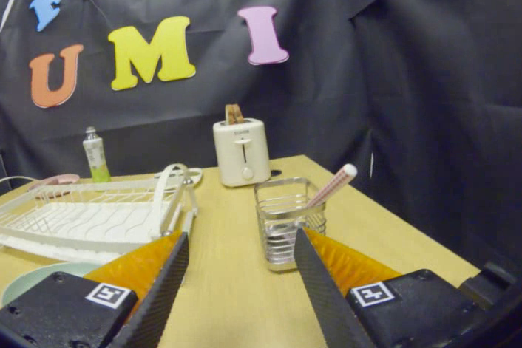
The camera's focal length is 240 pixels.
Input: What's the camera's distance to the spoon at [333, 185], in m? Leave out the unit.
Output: 0.189
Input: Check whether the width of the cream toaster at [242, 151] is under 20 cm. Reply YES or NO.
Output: YES
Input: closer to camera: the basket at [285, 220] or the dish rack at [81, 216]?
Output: basket
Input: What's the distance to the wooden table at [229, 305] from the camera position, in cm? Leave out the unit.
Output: 17.7
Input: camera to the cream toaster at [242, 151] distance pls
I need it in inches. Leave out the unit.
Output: 21.3
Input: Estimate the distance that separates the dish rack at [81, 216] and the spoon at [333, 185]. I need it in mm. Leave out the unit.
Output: 472
